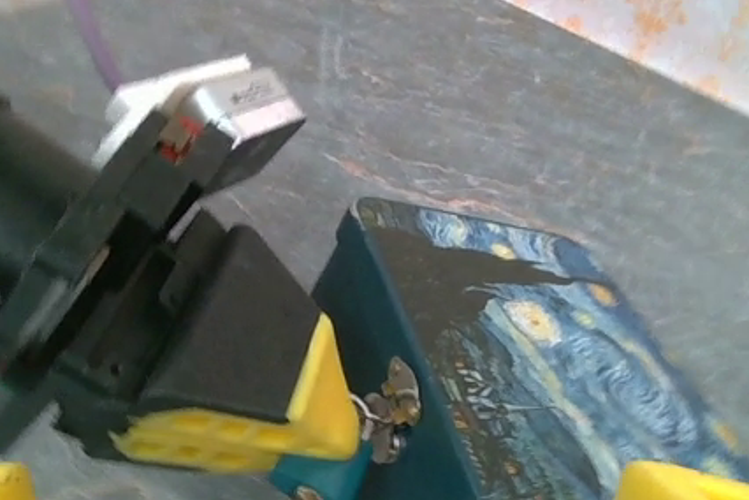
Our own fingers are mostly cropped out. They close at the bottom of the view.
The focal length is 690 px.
Work out how far left or right the box at pixel (528, 402) is from the claw. Answer: 6.5 cm to the right.
pointing line of jaws within 5 cm of the padlock at pixel (327, 483) Answer: No.
how far ahead along the gripper direction is the padlock at pixel (327, 483) Answer: 7.7 cm.
How far ahead along the tool axis is the box at pixel (528, 402) from the TCP? Answer: 10.6 cm.
